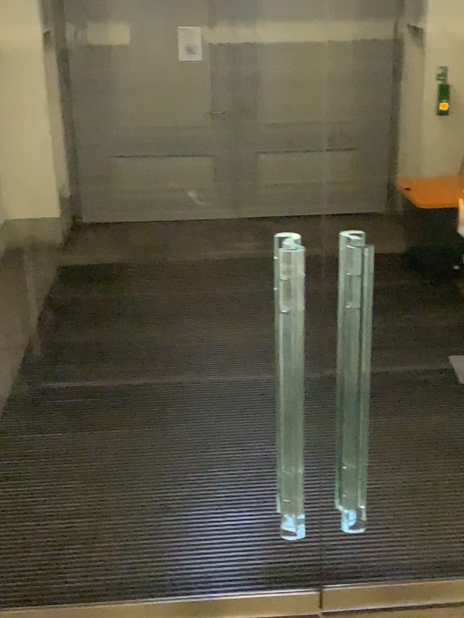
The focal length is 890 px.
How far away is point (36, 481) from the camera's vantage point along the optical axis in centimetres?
446

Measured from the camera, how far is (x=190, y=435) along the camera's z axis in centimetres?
486

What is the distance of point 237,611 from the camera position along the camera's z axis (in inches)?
139

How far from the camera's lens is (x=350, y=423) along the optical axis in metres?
4.88

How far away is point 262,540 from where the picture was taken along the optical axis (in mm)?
3987

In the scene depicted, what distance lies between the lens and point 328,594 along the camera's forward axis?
3.57 m

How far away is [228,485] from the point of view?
14.4 feet

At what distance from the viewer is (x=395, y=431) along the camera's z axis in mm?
4813

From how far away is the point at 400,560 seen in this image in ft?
12.5
